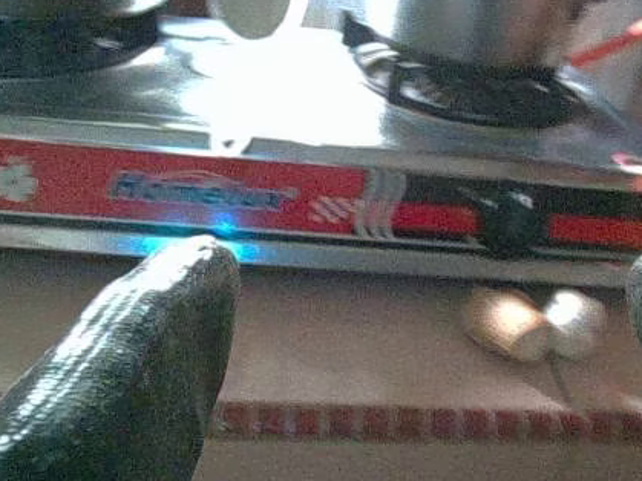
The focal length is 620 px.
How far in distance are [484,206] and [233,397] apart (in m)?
0.198

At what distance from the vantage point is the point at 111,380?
2.56 inches

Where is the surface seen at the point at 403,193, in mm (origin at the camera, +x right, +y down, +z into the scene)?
(54, -30, 399)

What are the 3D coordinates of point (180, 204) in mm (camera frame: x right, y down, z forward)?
(-87, -23, 394)

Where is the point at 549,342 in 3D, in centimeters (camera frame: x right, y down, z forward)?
(14.4, 6.4, 37.9)

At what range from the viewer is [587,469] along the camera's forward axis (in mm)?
360

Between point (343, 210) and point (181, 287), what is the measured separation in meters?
0.319

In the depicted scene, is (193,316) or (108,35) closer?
(193,316)

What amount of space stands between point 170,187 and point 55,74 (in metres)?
0.145

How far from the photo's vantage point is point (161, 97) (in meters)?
0.443

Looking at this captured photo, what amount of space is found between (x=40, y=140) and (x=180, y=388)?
0.357m

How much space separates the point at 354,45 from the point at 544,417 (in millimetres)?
377

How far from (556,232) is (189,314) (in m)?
0.373

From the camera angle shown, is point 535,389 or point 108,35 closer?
point 535,389

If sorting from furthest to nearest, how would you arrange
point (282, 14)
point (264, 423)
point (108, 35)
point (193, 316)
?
point (282, 14), point (108, 35), point (264, 423), point (193, 316)

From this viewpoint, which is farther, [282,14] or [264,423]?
[282,14]

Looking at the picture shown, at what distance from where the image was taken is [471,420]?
0.346 m

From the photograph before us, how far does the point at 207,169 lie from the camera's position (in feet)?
1.287

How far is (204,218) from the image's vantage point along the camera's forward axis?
395 mm

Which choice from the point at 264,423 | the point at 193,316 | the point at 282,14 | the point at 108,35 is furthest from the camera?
the point at 282,14

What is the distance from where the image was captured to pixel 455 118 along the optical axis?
463 millimetres

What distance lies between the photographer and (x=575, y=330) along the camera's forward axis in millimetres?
374

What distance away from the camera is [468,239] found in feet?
1.331
